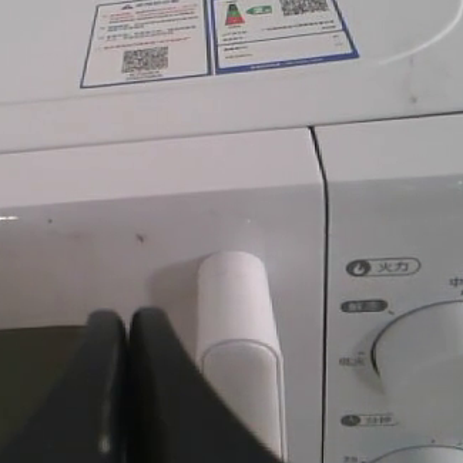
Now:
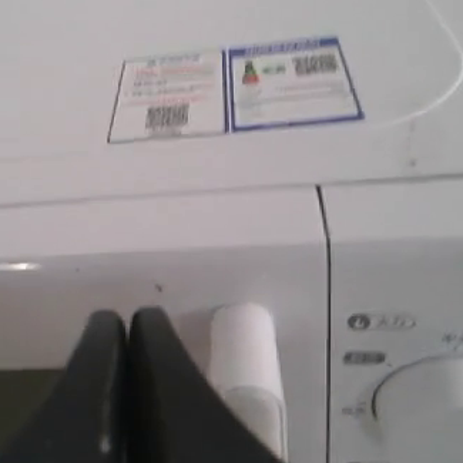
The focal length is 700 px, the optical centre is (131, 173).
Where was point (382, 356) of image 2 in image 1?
[383, 304]
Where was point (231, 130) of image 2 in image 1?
[215, 72]
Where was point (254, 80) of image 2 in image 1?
[238, 21]
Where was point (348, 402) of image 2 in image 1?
[345, 352]
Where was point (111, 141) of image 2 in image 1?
[85, 86]
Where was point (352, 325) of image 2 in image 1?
[351, 271]
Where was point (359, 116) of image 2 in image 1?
[353, 54]
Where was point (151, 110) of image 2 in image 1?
[128, 53]
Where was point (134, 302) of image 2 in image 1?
[117, 256]
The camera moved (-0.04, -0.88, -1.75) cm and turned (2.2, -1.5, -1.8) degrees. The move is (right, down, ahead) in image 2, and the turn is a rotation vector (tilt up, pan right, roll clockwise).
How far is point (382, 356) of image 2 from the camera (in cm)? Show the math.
Same point in image 1: (383, 304)
Lens distortion: small
Corrected for the turn = (383, 304) rotated by (-2.2, 1.5, 1.8) degrees = (401, 342)
Disparity in x = 401 − 382 = 19 px
Pixels from centre = 401 − 131 = 270 px
Depth = (focal length × move right − pixels from centre × move ahead) / disparity = (700 × (-0.04) − 270 × (-1.75)) / 19 = (-28 − (-472.5)) / 19 = 444.5 / 19 = 23.4 cm
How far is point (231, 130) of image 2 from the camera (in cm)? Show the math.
Same point in image 1: (215, 72)
Lens distortion: small
Corrected for the turn = (215, 72) rotated by (-2.2, 1.5, 1.8) degrees = (236, 102)
Disparity in y = 102 − 130 = -28 px
Pixels from centre = 102 − 173 = -71 px
Depth = (focal length × move down − pixels from centre × move ahead) / disparity = (700 × (-0.88) − (-71) × (-1.75)) / (-28) = (-616 − 124.25) / (-28) = -740.25 / (-28) = 26.4 cm
